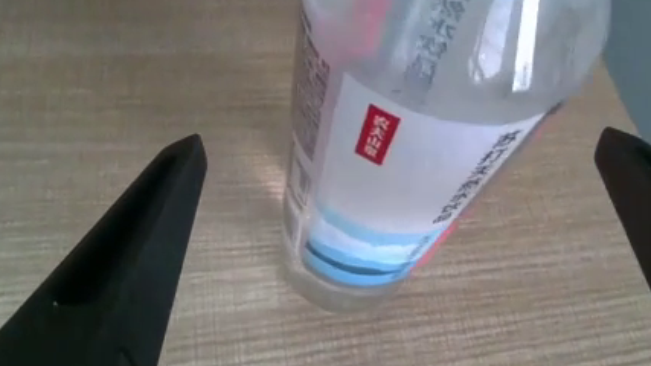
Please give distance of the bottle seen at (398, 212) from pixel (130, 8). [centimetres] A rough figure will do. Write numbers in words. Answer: Nineteen centimetres
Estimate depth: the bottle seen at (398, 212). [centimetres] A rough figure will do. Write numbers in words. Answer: Eleven centimetres
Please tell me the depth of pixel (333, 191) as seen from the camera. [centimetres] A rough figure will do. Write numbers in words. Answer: Twelve centimetres
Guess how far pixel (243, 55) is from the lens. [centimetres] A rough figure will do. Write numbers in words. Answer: Twenty-four centimetres
